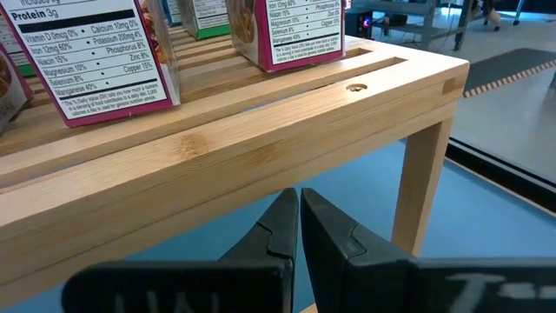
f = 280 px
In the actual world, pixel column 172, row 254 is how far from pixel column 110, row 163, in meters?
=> 0.188
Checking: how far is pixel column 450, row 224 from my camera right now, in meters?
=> 0.252
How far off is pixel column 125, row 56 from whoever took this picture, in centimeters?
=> 10.5
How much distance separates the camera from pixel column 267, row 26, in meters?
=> 0.129
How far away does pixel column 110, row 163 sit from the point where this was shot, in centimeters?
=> 9.1
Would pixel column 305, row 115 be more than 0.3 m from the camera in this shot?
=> no
